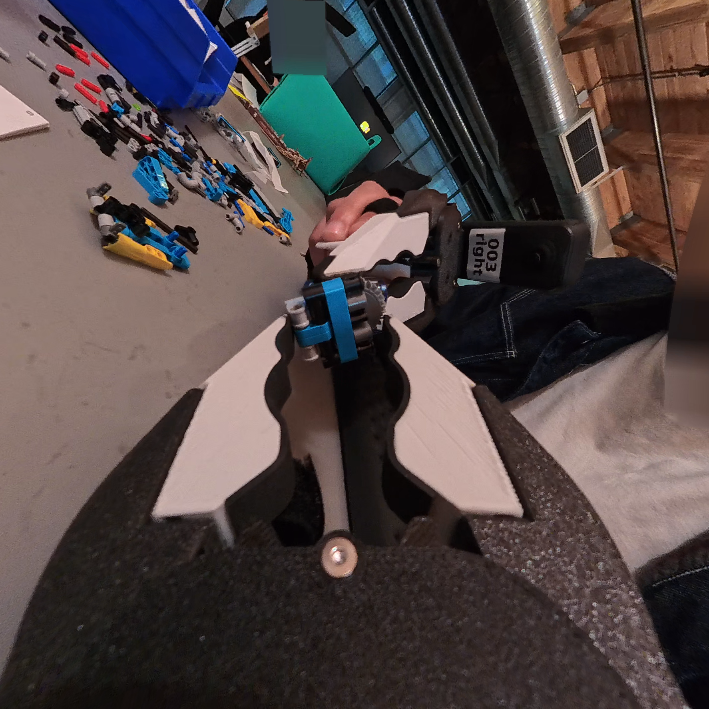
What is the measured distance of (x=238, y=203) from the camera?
16.08 inches

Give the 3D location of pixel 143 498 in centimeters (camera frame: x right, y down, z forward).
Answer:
(-4.2, 2.8, 6.3)

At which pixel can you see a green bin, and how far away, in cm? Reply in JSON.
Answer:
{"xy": [317, 131], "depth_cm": 120.9}

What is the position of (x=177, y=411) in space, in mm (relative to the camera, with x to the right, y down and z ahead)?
(-47, 15, 83)

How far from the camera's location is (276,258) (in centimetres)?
42.0

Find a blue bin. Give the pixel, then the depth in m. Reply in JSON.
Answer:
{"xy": [126, 27], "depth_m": 0.325}

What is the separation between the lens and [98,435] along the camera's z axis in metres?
0.13

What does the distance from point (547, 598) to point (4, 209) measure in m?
0.25

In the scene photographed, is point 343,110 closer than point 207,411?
No

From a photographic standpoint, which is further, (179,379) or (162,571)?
(179,379)

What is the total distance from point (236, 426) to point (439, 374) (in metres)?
0.06

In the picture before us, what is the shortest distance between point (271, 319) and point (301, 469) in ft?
0.50

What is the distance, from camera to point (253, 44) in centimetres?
125.9

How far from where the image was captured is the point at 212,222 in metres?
0.33

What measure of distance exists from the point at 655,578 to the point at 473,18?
17.246 ft

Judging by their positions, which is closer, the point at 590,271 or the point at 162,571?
the point at 162,571

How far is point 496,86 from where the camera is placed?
3.95 meters

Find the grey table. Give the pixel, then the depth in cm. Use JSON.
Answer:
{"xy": [63, 371], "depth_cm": 13.0}

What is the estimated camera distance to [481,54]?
12.522 ft

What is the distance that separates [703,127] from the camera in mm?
2855
